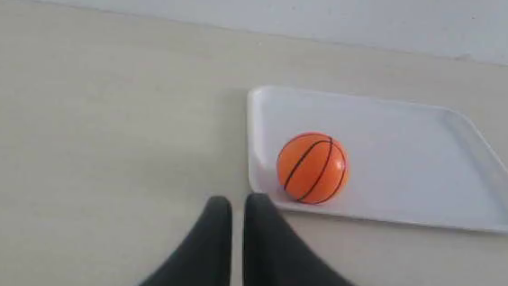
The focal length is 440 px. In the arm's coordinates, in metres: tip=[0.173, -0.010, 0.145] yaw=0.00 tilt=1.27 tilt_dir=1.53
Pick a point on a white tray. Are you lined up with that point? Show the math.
White tray: pixel (402, 159)
Where the gripper would land, going straight down: below the image
Offset right in the image: about 0.191 m
Offset up in the image: about 0.263 m
Image right, in the arm's axes = (cos(yaw), sin(yaw)) = (cos(0.00), sin(0.00)) = (1.000, 0.000)
Image up, in the arm's axes = (-sin(yaw), cos(yaw)) = (0.000, 1.000)
Move = offset right * image right + offset up * image up = 0.191 * (1.000, 0.000) + 0.263 * (0.000, 1.000) = (0.191, 0.263) m
Goal = tip + move = (0.173, -0.010) + (0.191, 0.263) = (0.364, 0.253) m
Distance to move = sqrt(0.191^2 + 0.263^2) = 0.325 m
Lined up (within 0.02 m)? 0.325 >= 0.02, so no
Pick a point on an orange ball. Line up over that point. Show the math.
Orange ball: pixel (312, 167)
Where the gripper would land, going straight down: below the image
Offset right in the image: about 0.074 m
Offset up in the image: about 0.178 m
Image right, in the arm's axes = (cos(yaw), sin(yaw)) = (cos(0.00), sin(0.00)) = (1.000, 0.000)
Image up, in the arm's axes = (-sin(yaw), cos(yaw)) = (0.000, 1.000)
Move = offset right * image right + offset up * image up = 0.074 * (1.000, 0.000) + 0.178 * (0.000, 1.000) = (0.074, 0.178) m
Goal = tip + move = (0.173, -0.010) + (0.074, 0.178) = (0.247, 0.168) m
Distance to move = sqrt(0.074^2 + 0.178^2) = 0.193 m
Lined up before the move (within 0.02 m)? 0.193 >= 0.02, so no
